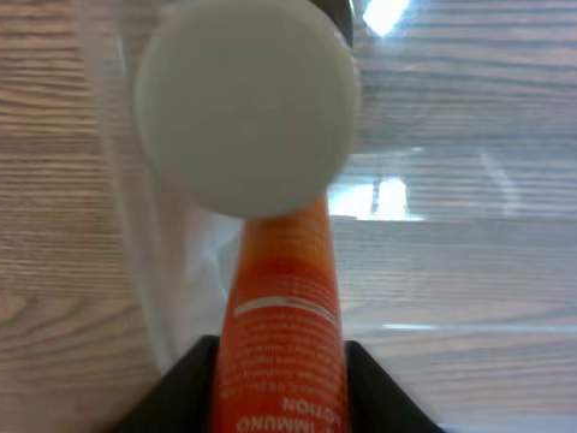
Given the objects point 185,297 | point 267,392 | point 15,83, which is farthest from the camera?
point 185,297

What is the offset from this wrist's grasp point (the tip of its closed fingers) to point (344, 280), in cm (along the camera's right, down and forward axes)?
(3.2, -0.1, 10.5)

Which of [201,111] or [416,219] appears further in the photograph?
[416,219]

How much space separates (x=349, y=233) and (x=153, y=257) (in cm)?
9.9

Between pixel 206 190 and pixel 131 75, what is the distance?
0.109m

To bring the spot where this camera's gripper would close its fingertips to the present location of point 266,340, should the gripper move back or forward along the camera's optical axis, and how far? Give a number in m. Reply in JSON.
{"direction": "back", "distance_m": 0.022}

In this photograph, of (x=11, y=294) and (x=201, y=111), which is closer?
(x=201, y=111)

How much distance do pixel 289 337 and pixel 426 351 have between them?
0.174 metres

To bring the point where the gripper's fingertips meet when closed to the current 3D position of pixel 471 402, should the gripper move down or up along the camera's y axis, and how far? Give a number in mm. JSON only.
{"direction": "down", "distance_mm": 79}

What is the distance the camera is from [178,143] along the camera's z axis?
0.071 m

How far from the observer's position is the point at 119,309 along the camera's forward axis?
8.40 inches

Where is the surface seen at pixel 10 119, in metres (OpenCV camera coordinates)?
(-0.122, -0.042, 0.167)

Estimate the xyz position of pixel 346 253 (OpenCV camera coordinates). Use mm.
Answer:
(29, 18, 193)

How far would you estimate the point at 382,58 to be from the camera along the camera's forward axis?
152 millimetres

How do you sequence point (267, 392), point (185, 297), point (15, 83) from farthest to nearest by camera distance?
point (185, 297), point (15, 83), point (267, 392)

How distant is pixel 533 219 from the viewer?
18.2 cm

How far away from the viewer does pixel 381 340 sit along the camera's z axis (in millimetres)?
218

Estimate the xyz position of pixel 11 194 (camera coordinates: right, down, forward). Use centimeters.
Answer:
(-13.3, -1.1, 18.3)

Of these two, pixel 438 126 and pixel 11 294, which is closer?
pixel 438 126

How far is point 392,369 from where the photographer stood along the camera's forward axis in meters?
0.228

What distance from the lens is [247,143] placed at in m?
0.072

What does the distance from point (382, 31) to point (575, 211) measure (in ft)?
0.397

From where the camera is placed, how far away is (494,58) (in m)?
0.151

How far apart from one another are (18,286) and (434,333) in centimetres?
22.9

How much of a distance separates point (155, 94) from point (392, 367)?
21.0 cm

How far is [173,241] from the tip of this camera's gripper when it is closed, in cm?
11.3

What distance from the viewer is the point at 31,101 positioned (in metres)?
0.163
